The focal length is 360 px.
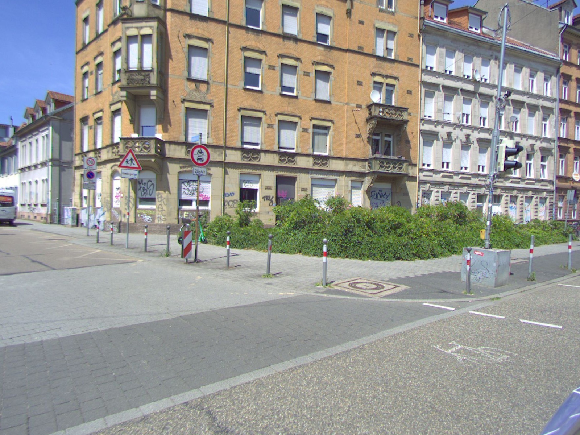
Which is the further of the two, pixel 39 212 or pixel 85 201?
pixel 39 212

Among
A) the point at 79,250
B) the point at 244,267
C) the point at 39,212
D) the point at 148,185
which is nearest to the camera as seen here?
the point at 244,267

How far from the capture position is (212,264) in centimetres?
962

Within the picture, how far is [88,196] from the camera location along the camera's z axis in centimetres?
2361

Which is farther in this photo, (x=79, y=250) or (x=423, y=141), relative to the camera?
(x=423, y=141)

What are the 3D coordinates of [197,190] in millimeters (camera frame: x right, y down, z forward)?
(-5192, -1486, 20219)

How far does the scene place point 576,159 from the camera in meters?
32.1

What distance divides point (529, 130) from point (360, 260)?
90.2 feet

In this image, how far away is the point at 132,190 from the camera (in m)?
19.8

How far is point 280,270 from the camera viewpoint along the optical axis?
8.70 meters

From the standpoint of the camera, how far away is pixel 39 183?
1231 inches

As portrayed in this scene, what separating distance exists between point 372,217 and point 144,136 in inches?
506

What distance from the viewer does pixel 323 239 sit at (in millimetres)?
11585

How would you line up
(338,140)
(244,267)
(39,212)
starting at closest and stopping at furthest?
(244,267), (338,140), (39,212)

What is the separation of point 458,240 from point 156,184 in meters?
15.1

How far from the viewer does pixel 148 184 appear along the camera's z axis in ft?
65.2

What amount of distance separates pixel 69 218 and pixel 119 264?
1814cm

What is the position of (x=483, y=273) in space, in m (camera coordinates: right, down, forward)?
(4.22, 1.17, 7.78)

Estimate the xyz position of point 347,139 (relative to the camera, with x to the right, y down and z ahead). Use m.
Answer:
(3.75, -4.88, 23.36)

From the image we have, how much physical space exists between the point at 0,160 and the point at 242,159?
3610cm

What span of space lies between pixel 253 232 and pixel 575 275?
10.3 metres

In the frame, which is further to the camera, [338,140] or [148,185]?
[338,140]

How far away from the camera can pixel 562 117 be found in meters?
31.2
